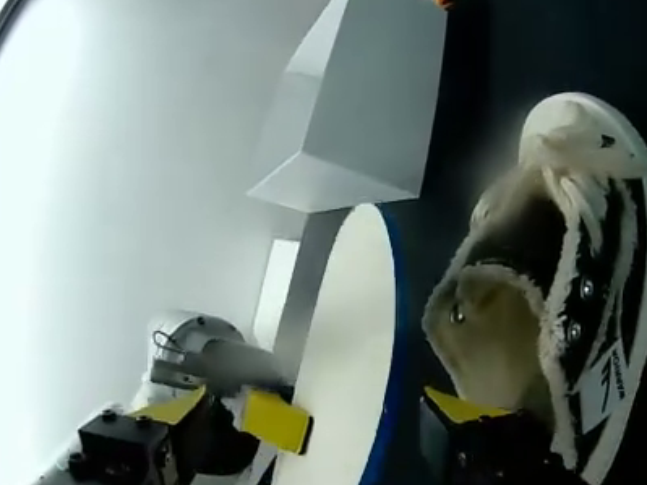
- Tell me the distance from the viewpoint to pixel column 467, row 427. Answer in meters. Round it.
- It's 0.07m away.
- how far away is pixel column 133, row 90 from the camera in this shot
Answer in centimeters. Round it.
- I'd estimate 130cm.
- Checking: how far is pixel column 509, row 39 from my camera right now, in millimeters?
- I'd estimate 266mm.
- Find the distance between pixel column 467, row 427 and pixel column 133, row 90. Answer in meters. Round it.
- Straight line: 1.71m.
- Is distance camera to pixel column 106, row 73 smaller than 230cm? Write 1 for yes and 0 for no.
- 1
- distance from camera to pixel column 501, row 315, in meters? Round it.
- Pixel column 501, row 315 sits about 0.14m away.
